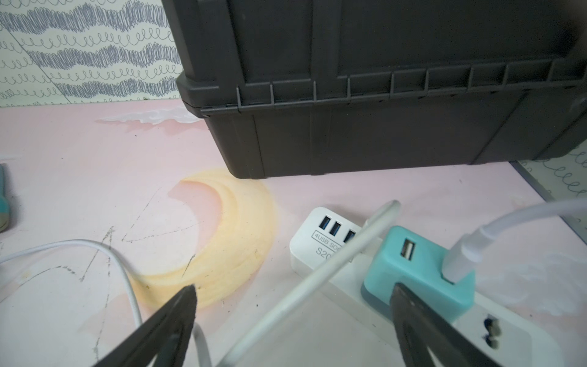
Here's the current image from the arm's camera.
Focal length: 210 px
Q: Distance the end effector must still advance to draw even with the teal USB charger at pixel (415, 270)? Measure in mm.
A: The teal USB charger at pixel (415, 270) is 6 millimeters ahead.
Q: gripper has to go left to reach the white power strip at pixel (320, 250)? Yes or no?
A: no
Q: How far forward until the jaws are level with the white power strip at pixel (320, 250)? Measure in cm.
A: It's 5.4 centimeters.
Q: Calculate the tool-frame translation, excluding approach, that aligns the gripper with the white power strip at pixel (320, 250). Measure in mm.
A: Aligning the claw with the white power strip at pixel (320, 250) in gripper coordinates takes 21 millimeters right and 27 millimeters down.
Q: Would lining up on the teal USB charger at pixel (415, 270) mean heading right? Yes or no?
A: yes
